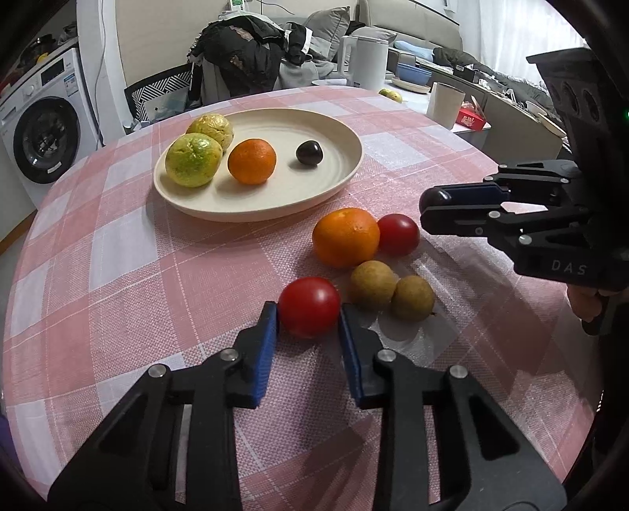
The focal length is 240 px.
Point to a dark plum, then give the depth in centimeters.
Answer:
(309, 152), 20.9 centimeters

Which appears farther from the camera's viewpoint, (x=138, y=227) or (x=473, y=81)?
(x=473, y=81)

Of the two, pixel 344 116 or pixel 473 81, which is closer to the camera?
pixel 344 116

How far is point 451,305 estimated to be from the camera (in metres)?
0.136

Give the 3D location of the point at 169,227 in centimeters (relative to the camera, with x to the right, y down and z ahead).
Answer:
(-11.2, -1.5, 17.4)

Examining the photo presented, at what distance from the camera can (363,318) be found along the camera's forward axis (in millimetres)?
132

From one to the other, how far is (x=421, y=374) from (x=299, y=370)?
0.065 m

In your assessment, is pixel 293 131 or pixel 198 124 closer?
pixel 198 124

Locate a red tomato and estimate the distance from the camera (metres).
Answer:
(309, 307), 0.108 metres

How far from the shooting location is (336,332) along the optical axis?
0.416ft

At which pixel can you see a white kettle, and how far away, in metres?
(364, 57), 0.636 metres

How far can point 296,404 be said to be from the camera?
0.101 metres

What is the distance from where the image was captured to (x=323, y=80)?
33.24 inches

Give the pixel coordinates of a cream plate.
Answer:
[338,173]

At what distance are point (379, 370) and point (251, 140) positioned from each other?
0.610ft

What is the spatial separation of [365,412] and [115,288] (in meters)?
0.182

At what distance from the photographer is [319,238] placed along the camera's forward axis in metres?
0.137

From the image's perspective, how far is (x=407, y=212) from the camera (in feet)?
0.626

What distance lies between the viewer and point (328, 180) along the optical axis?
208mm

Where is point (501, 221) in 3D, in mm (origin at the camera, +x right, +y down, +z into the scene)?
(101, -13, 96)

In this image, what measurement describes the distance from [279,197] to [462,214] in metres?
0.136
